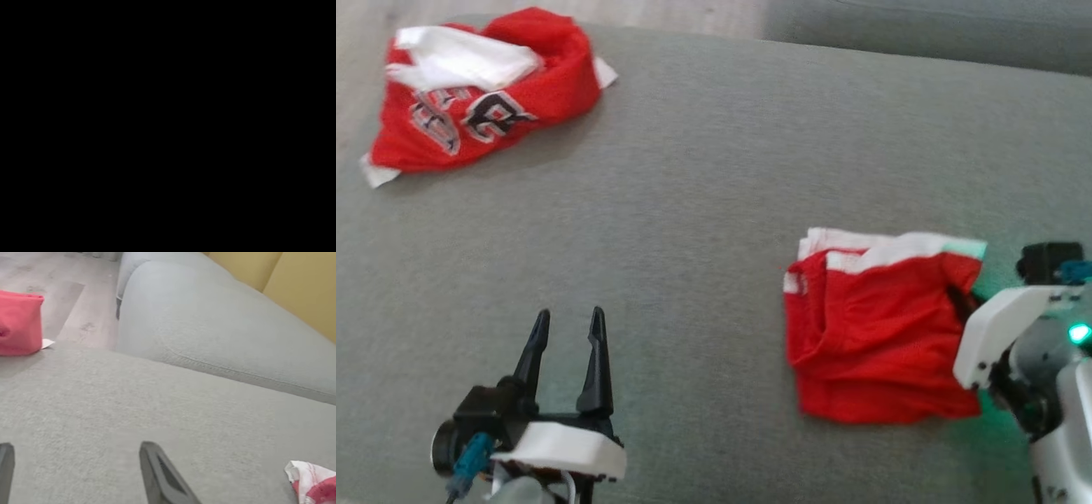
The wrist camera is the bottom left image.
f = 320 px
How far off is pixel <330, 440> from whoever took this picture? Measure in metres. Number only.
0.377

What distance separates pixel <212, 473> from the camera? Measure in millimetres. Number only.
257

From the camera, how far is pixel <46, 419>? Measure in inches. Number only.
9.6

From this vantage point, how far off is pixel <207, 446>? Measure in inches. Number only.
11.3

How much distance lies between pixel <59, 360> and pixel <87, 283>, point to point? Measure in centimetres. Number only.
216.9

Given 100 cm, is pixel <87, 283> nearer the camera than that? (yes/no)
no

